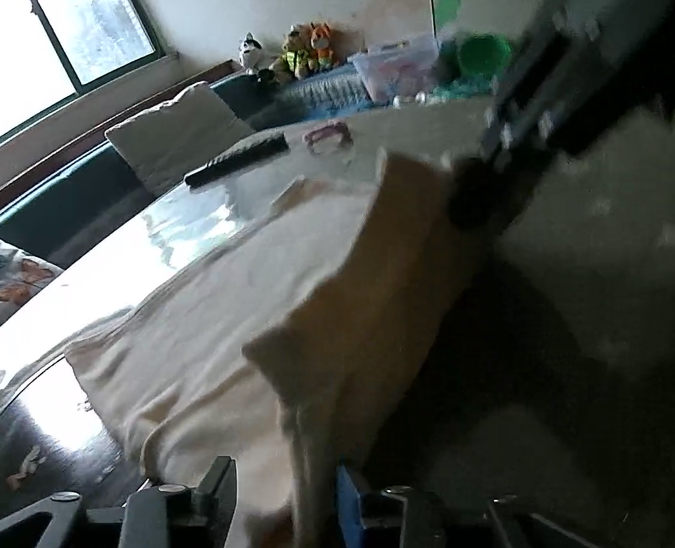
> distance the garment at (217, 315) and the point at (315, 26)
2.33 metres.
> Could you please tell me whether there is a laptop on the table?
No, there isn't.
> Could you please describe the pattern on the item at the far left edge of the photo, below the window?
Orange and grey print on white
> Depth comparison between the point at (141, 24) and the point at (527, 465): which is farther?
The point at (141, 24).
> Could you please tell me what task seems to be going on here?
Robot grippers seem to be folding or spreading a beige cloth item on a table.
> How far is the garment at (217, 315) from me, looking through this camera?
0.33 metres.
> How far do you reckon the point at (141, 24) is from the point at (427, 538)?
3.51 metres.
